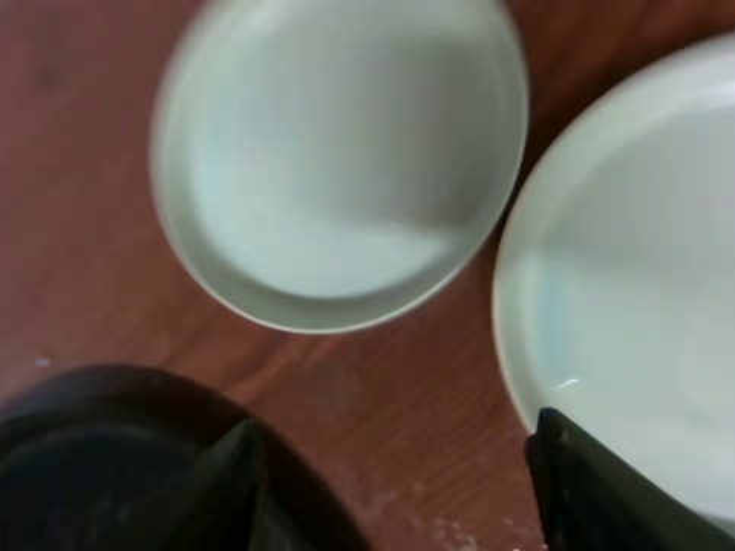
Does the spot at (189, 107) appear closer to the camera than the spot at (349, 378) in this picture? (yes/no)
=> no
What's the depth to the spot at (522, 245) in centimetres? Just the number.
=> 21.0
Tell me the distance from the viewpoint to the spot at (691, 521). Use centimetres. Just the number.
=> 5.6
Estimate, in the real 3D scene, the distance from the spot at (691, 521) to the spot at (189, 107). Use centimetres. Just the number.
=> 29.2
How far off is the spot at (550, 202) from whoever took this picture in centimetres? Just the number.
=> 20.8
